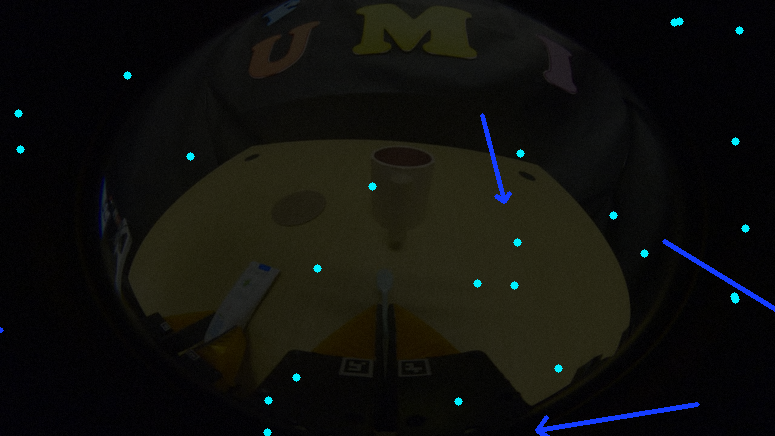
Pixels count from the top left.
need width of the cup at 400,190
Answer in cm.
7.4
